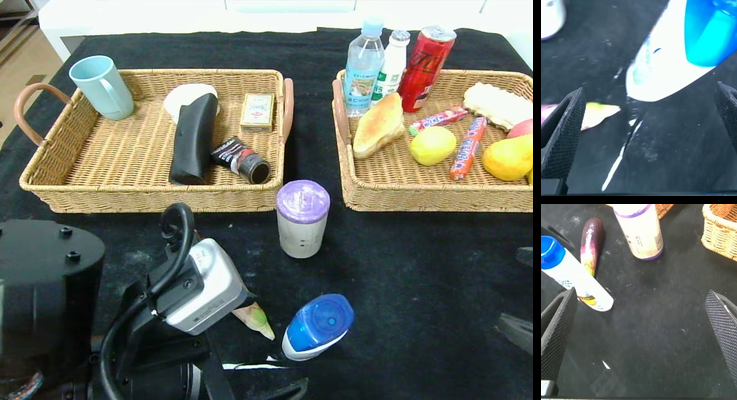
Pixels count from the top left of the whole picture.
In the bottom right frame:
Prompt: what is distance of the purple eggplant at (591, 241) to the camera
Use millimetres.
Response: I'd say 376 millimetres.

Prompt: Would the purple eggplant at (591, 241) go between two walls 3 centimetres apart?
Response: no

